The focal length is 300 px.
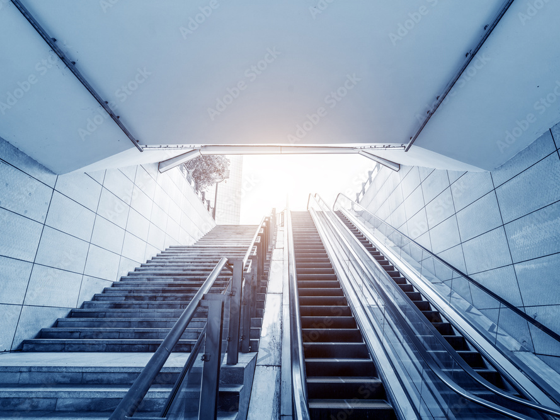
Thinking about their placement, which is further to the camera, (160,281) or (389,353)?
(160,281)

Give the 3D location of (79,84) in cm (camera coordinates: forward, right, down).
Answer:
(306, -204, -128)

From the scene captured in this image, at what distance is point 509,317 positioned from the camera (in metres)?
3.18

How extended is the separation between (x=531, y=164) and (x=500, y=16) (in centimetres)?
171

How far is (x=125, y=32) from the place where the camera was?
2.68 m

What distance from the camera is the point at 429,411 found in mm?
2326

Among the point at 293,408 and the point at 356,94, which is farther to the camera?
the point at 356,94

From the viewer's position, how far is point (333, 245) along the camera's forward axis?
250 inches

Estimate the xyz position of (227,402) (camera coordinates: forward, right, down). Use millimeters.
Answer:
(2133, -375, 1364)

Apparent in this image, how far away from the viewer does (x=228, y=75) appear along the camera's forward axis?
3.18m

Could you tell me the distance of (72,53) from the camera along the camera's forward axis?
9.13 feet

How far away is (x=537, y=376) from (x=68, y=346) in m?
4.61

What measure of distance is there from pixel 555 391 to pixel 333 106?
3.35 metres

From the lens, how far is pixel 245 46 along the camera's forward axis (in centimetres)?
289

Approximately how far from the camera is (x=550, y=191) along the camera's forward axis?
313 centimetres

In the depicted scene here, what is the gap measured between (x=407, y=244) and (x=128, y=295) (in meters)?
4.85

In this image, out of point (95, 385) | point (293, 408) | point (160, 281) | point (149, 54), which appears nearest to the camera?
point (293, 408)

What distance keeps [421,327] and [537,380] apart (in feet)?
3.14

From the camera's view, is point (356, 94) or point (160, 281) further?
point (160, 281)

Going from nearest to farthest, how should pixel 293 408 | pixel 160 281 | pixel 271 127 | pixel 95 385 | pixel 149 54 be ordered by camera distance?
pixel 293 408 < pixel 95 385 < pixel 149 54 < pixel 271 127 < pixel 160 281

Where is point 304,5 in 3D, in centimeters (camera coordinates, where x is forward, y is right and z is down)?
(258, 21, -175)

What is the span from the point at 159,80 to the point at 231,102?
2.62 feet

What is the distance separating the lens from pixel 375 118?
12.4 feet
